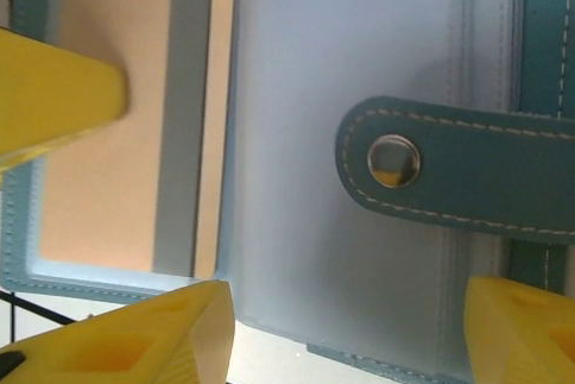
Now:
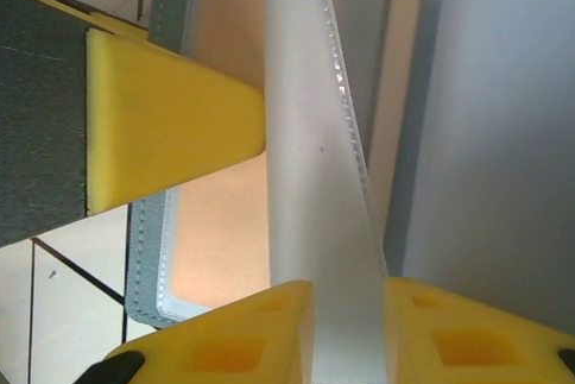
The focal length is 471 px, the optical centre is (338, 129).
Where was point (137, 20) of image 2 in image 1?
[9, 26]
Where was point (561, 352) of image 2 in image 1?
on the gripper
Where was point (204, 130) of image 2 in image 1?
[53, 97]
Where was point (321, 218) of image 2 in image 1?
[165, 168]
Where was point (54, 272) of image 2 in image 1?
out of view
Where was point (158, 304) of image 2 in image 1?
[28, 269]
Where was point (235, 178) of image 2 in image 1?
[93, 145]
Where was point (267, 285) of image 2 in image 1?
[128, 236]
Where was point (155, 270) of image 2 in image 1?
[24, 237]
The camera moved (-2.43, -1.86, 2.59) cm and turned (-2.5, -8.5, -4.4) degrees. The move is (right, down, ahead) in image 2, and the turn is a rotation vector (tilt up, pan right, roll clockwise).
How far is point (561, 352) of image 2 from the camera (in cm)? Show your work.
In image 1: it moves with the camera, so can't triangulate
Depth by eye ≈ 6.2 cm
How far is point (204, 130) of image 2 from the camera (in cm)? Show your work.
In image 1: (53, 97)
Lens distortion: small
Corrected for the turn = (53, 97) rotated by (2.5, 8.5, 4.4) degrees = (144, 62)
Disparity in y = 62 - 130 = -68 px
Pixels from centre = 62 - 129 = -67 px
Depth = (focal length × move down - pixels from centre × move ahead) / disparity = (471 × (-1.86) - (-67) × 2.59) / (-68) = (-876.06 - (-173.53)) / (-68) = -702.53 / (-68) = 10.3 cm
